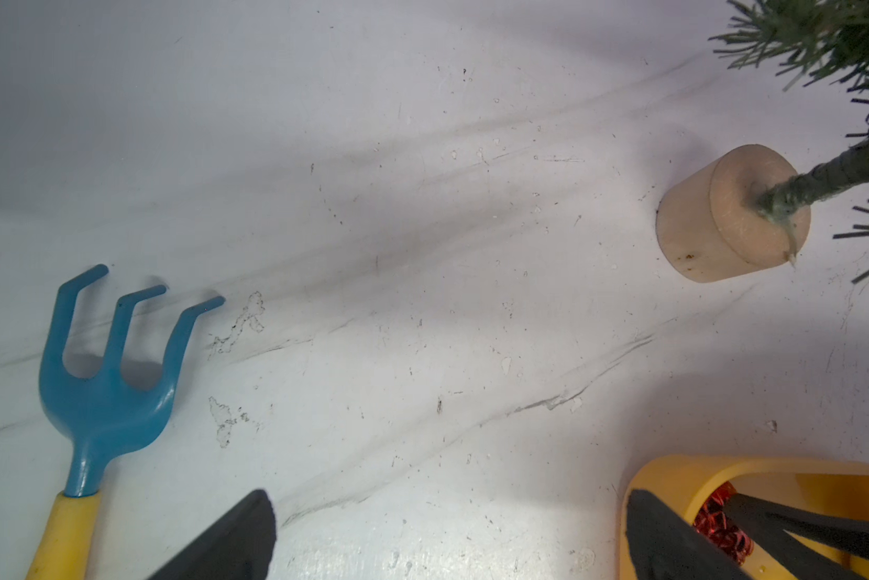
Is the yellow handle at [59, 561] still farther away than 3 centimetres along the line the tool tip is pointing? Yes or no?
Yes

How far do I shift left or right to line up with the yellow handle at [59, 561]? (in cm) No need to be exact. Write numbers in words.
Left twenty centimetres

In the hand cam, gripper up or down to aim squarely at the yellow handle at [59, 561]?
Down

